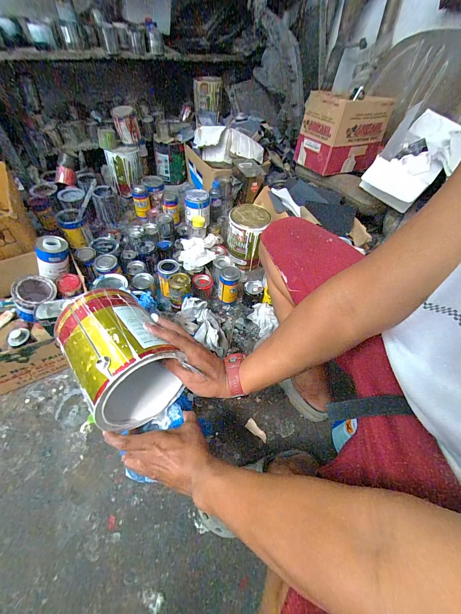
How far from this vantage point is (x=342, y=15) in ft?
3.802

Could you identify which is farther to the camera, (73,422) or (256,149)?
(256,149)

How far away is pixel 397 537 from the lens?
0.179 m

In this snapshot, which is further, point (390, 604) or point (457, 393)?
point (457, 393)

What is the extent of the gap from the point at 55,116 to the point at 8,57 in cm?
22.9

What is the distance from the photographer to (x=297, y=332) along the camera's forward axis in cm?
36.2

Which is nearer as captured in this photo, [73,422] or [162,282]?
[73,422]

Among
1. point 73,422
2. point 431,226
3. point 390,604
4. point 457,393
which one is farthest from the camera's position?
point 73,422

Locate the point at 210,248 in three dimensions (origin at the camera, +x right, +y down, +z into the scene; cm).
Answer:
(-7.9, -23.8, 103.2)

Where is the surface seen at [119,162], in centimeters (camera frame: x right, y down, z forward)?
(-52.9, -68.6, 120.9)

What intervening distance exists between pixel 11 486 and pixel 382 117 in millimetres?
1746

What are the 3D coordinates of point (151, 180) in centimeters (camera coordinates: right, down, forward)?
(-38.5, -62.3, 124.7)

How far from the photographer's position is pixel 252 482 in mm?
293

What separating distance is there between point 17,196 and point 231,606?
1.420 meters

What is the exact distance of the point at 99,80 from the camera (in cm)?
120.2

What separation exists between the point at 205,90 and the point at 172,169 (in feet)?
1.825

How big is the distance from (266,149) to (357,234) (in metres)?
0.633

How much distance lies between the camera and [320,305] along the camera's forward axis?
1.113 feet

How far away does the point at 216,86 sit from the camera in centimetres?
149.3

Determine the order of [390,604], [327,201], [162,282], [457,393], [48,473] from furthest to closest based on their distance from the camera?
[327,201]
[162,282]
[48,473]
[457,393]
[390,604]

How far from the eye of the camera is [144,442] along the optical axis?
15.15 inches

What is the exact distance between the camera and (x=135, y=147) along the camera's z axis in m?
1.249

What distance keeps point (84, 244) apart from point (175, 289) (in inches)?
21.03
